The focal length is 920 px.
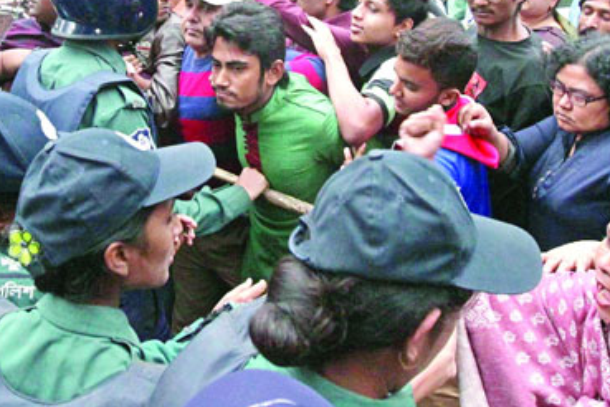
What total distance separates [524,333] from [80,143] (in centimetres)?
118

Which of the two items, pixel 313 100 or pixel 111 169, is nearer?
pixel 111 169

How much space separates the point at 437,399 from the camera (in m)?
2.48

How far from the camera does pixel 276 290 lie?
1.59m

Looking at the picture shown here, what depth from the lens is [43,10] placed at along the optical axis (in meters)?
4.58

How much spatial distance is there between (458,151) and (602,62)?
552 millimetres

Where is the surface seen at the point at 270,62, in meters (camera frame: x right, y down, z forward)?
(-0.12, -0.50, 3.23)

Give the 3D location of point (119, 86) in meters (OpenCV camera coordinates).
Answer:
(-0.61, -0.39, 3.03)

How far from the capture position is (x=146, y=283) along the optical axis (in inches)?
78.3

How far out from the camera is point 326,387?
154 centimetres

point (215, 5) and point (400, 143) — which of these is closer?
point (400, 143)

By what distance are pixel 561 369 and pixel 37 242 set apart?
50.2 inches

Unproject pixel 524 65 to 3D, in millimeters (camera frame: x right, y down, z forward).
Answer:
(873, -548, 3621)

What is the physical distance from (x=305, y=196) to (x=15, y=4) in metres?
9.08

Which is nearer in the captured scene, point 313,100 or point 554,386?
point 554,386

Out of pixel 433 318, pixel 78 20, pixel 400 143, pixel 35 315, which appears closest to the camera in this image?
pixel 433 318

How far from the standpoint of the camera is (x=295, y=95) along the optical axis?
10.9 feet

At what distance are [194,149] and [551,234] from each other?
1362 millimetres

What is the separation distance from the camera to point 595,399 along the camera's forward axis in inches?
85.9

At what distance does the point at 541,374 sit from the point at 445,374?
1.06 feet

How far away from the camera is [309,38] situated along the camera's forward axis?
3.87 metres

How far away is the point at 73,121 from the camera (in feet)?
9.49

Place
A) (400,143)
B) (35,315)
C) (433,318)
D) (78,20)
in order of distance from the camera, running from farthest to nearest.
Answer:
1. (78,20)
2. (400,143)
3. (35,315)
4. (433,318)
